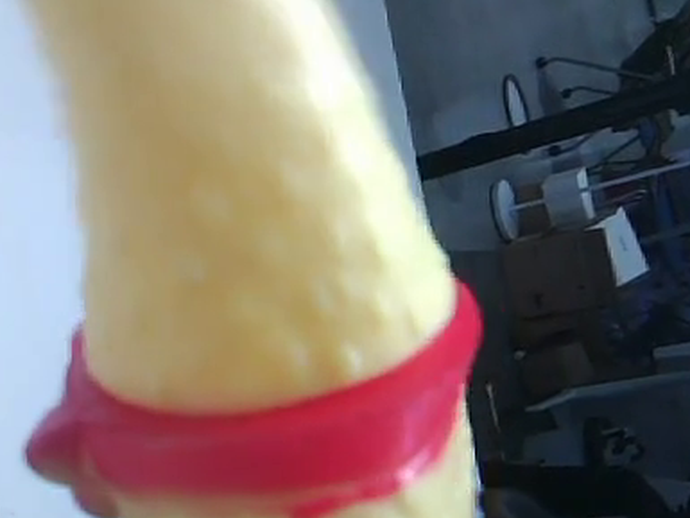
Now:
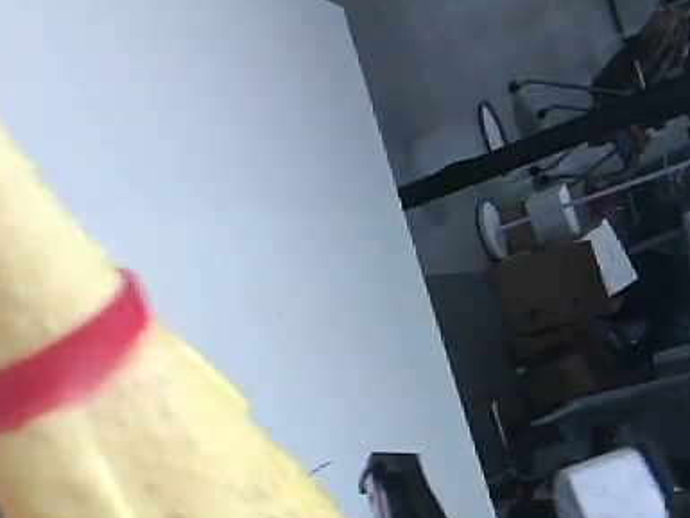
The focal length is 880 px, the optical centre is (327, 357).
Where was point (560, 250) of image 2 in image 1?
[572, 235]
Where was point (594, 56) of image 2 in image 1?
[624, 38]
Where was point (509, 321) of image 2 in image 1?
[514, 303]
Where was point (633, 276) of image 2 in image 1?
[643, 268]
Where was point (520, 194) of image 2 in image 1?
[538, 174]
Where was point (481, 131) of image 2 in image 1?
[504, 106]
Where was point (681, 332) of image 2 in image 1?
[686, 329]
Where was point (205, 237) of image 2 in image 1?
hidden
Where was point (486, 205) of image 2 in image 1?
[502, 183]
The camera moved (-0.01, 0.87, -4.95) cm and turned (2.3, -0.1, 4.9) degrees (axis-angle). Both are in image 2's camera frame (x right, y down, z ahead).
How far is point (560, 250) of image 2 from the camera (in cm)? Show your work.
Same point in image 1: (572, 235)
Lens distortion: small
Corrected for the turn = (572, 235) rotated by (-2.3, 0.1, -4.9) degrees = (563, 250)
Parallax in x = 563 - 560 = 3 px, too small to triangulate
Depth ≈ 355.9 cm
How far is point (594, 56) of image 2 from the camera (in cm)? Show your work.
Same point in image 1: (624, 38)
Lens distortion: small
Corrected for the turn = (624, 38) rotated by (-2.3, 0.1, -4.9) degrees = (595, 53)
Parallax in y = 53 - 56 = -3 px, too small to triangulate
Depth ≈ 521.9 cm
